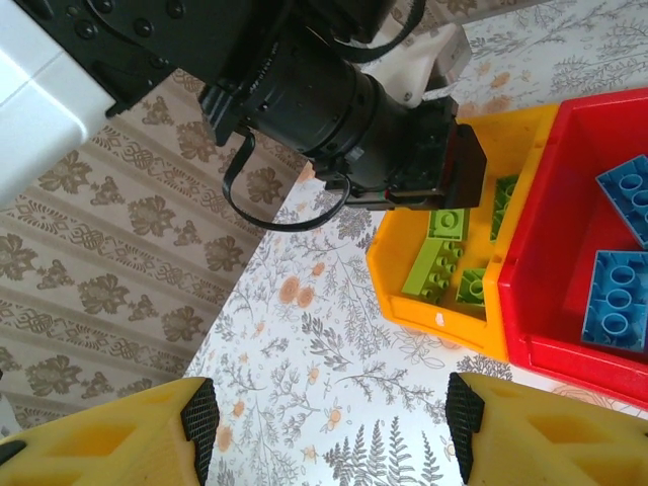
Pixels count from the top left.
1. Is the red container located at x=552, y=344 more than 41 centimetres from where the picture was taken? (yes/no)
No
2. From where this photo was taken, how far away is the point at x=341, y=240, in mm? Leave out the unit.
506
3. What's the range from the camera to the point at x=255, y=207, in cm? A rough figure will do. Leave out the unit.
71
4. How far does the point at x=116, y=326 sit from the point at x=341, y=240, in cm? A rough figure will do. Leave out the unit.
40
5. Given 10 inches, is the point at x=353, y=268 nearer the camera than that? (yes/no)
No
